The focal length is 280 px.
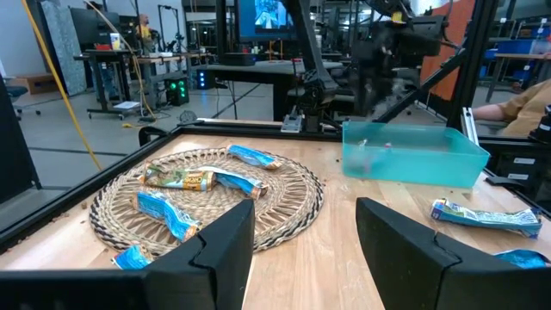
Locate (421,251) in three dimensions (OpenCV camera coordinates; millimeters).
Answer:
(34, 22, 65)

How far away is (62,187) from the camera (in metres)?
2.272

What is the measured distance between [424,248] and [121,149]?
11.488 ft

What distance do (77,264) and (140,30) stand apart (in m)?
4.380

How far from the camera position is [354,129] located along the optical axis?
0.682m

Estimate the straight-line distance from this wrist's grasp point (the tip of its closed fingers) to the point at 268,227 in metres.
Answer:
0.288

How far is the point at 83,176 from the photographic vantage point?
8.024ft

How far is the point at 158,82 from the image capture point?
4892mm

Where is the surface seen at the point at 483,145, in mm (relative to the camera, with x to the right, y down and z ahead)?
(519, -30, 697)

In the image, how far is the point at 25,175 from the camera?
2.137 meters

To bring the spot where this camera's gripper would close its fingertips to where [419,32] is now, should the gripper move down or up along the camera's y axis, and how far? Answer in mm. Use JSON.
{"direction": "up", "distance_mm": 258}

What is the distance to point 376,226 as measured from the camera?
0.088 metres

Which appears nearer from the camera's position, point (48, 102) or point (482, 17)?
point (482, 17)

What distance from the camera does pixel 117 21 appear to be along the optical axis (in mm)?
3793

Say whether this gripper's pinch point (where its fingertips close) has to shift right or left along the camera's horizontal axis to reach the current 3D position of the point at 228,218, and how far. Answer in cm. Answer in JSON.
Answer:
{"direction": "left", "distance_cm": 2.5}

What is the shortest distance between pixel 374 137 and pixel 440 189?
210mm

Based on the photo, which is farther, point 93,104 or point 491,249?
point 93,104

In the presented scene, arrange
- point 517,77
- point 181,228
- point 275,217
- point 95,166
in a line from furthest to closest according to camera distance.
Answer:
point 517,77 → point 95,166 → point 275,217 → point 181,228

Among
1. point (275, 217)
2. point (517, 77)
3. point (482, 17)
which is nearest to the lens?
point (275, 217)

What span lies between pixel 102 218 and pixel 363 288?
1.185ft

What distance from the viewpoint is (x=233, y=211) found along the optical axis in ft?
0.304

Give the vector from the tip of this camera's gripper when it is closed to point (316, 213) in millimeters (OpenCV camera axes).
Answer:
(48, 66, 311)

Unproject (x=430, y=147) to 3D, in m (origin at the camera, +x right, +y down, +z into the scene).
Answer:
(0.360, -0.024, 0.655)

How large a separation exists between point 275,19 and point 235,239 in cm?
136.1

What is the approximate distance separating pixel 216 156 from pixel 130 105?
438.5 centimetres

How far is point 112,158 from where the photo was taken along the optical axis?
9.272 ft

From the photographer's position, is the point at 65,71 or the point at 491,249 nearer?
the point at 491,249
